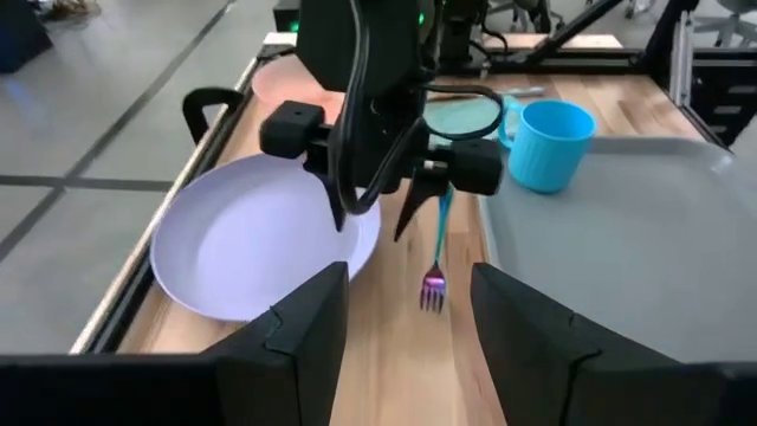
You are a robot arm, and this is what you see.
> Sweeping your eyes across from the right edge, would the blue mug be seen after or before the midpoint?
before
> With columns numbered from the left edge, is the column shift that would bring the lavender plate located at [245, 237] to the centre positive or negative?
positive
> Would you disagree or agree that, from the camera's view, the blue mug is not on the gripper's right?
disagree
